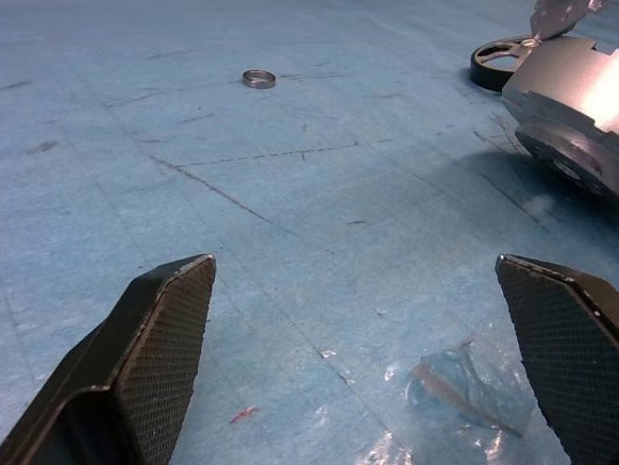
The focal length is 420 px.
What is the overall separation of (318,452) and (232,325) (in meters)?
0.044

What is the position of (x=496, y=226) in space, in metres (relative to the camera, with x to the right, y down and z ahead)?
(0.080, -0.003, 0.177)

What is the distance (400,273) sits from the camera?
5.87 inches

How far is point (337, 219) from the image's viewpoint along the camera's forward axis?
16.8 centimetres

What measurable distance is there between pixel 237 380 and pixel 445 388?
0.058 meters

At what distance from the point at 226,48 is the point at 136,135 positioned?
13.6 centimetres

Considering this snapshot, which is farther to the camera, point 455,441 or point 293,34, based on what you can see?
point 293,34

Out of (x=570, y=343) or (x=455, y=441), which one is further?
(x=455, y=441)

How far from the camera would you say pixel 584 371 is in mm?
67

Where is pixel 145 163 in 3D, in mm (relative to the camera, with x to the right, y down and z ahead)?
(-71, -30, 183)

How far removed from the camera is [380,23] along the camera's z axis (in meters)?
0.405

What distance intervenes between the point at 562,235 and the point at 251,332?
0.140 meters

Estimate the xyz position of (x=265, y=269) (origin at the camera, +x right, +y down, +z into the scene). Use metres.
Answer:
(-0.015, 0.013, 0.143)

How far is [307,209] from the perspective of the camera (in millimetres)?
171

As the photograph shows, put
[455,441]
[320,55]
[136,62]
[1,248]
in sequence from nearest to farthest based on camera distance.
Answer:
[455,441] < [1,248] < [136,62] < [320,55]

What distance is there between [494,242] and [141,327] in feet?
0.472

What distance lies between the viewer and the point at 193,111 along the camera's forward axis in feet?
0.734

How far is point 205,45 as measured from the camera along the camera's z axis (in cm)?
30.2

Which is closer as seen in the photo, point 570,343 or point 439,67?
point 570,343

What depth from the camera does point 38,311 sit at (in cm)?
12.2

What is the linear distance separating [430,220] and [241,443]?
115 millimetres

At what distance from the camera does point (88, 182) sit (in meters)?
0.168

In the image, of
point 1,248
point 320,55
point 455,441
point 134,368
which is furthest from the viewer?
point 320,55
